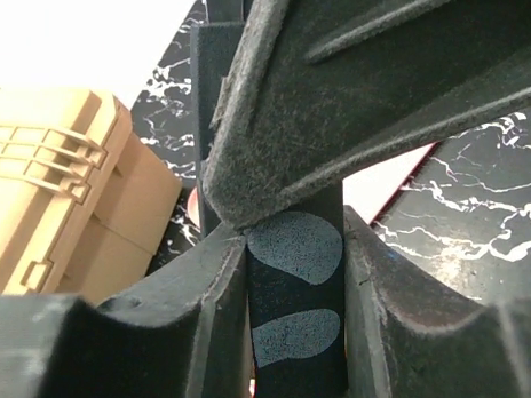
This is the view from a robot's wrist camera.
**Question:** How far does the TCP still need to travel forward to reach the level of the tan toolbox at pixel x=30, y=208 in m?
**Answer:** 0.164 meters.

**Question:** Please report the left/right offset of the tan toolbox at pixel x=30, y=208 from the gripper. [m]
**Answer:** Left 0.249 meters.

